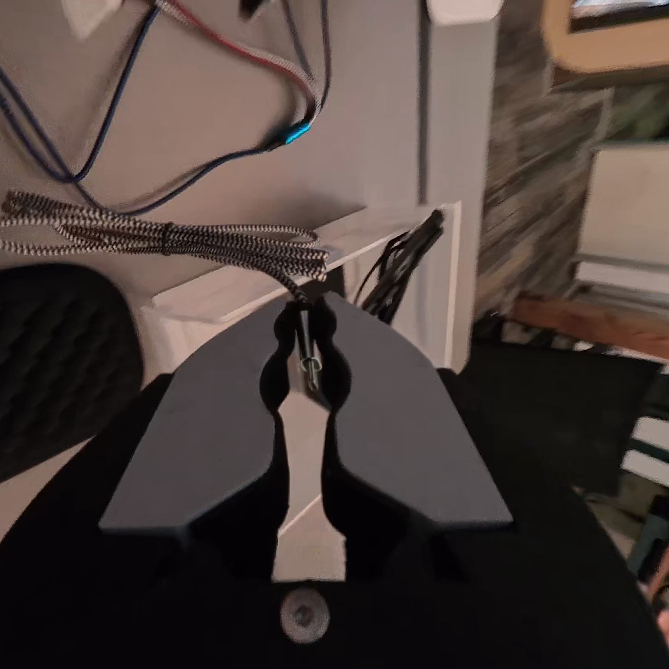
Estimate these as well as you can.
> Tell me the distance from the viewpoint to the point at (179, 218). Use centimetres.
about 30.4 cm
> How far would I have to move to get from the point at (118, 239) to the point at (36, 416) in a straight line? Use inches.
about 5.9 in
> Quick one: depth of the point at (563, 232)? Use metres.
about 3.513 m
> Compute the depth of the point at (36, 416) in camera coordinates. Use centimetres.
about 25.3 cm
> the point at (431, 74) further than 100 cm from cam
no
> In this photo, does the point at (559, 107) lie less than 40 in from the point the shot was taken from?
no
